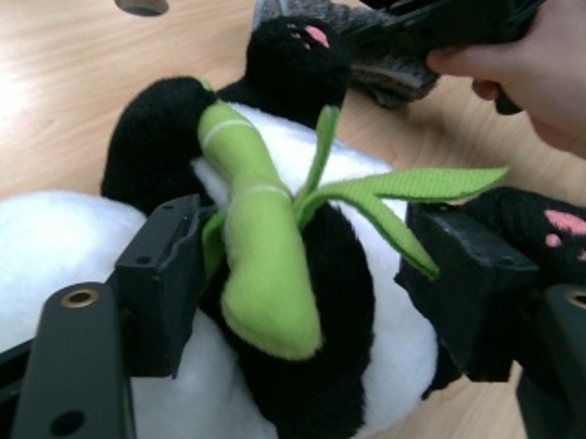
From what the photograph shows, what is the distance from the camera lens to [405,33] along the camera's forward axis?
0.28m

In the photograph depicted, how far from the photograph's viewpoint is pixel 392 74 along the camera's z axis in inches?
12.76

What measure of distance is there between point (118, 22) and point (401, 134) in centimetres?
26.5

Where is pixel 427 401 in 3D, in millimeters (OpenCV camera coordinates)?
(71, 96, 214)

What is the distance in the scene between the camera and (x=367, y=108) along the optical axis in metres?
0.36

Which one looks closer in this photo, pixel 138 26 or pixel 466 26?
pixel 466 26

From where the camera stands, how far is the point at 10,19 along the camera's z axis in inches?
11.70

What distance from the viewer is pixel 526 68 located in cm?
25.9

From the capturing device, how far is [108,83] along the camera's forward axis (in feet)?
0.94

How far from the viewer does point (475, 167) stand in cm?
35.0

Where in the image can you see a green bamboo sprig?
[260,247]

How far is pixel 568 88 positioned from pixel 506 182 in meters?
0.11

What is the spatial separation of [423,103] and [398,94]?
0.05 m

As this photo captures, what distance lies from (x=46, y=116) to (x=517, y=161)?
15.17 inches

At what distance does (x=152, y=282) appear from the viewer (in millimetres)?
71

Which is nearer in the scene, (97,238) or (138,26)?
(97,238)

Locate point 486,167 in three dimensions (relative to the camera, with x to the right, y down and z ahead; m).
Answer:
(0.165, -0.045, 0.354)

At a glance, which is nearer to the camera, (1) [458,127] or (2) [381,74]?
(2) [381,74]
